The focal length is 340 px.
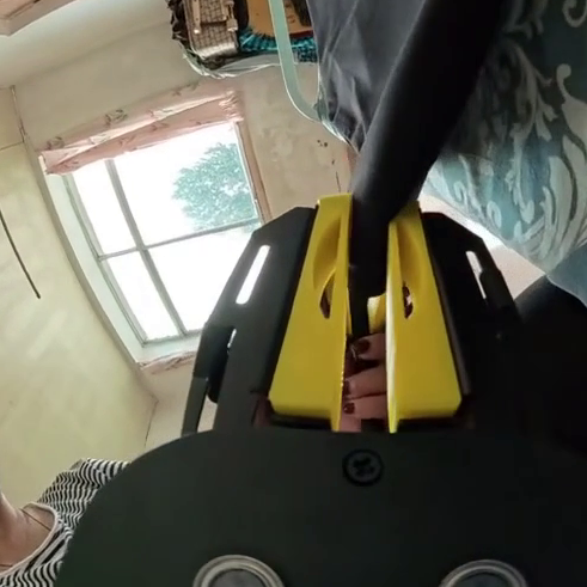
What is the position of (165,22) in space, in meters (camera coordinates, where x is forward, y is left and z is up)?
(1.786, 1.011, 1.797)

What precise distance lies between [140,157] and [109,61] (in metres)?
0.836

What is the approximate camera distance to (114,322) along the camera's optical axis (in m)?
3.397

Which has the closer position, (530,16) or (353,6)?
(530,16)

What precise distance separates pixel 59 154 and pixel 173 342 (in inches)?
86.40

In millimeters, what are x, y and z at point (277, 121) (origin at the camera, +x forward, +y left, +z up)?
(2263, 149, 1246)

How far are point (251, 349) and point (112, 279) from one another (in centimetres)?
378.1

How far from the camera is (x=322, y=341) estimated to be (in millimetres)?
76

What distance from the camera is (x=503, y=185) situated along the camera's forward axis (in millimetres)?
143

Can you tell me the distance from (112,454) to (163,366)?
1.089 metres

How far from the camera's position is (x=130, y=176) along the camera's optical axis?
8.895 feet

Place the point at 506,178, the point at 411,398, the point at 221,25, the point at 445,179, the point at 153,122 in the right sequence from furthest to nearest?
the point at 153,122 > the point at 221,25 > the point at 445,179 > the point at 506,178 > the point at 411,398

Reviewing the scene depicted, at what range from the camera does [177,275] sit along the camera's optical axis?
3.322 metres

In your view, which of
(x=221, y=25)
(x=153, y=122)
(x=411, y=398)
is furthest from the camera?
(x=153, y=122)

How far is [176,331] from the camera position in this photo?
3.740 metres

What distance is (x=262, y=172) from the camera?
2.513 metres

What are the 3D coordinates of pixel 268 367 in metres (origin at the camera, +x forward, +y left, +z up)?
(0.073, 0.006, -0.016)

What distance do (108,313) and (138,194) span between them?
1312 millimetres

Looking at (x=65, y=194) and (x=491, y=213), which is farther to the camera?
(x=65, y=194)

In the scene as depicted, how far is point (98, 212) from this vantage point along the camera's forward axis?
9.690 feet

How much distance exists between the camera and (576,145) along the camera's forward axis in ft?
0.284

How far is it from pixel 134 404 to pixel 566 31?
4194 millimetres

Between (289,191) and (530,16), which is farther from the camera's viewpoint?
(289,191)
